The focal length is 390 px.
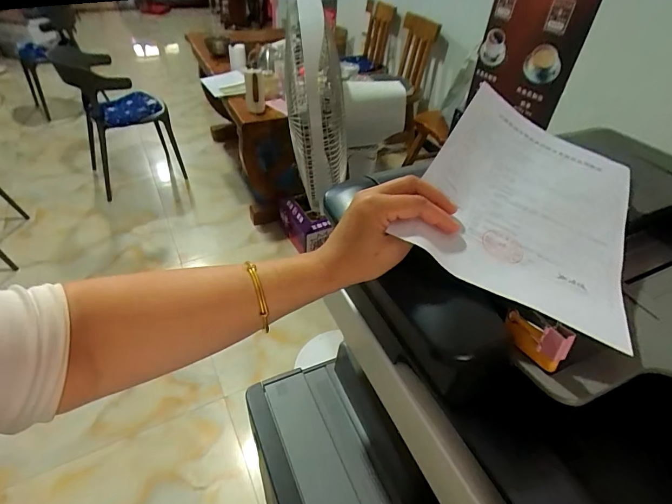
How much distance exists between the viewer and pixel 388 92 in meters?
0.875

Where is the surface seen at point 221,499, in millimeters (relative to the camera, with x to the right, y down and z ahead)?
(-362, 782, 1229)

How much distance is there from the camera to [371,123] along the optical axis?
3.042 ft

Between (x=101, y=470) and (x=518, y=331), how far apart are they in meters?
1.469

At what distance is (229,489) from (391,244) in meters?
1.252

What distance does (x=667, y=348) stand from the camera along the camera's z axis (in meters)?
0.351

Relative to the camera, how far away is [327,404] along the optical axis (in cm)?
67.6

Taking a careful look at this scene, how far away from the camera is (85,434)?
1.342 metres

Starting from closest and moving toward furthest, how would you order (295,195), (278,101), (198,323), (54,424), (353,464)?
(198,323) < (353,464) < (54,424) < (278,101) < (295,195)

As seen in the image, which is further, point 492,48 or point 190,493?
point 190,493

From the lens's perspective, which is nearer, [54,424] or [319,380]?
[319,380]

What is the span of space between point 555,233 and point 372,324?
8.55 inches

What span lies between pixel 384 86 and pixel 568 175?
52.1 centimetres

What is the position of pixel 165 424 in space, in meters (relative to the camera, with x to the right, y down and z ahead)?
(-0.603, 0.610, 1.372)

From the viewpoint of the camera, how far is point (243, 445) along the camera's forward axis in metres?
1.298

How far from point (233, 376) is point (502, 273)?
1.453 metres

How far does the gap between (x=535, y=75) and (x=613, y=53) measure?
19.7 centimetres

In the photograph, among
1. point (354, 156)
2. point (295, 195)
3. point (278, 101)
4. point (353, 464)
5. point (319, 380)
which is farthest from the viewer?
point (295, 195)

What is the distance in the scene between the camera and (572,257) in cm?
36.4

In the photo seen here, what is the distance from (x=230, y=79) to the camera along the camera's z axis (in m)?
2.068

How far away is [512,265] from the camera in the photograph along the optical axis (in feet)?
1.138

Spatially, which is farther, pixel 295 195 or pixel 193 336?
pixel 295 195

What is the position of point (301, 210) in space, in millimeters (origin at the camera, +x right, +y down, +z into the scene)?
(-179, -217, 2015)
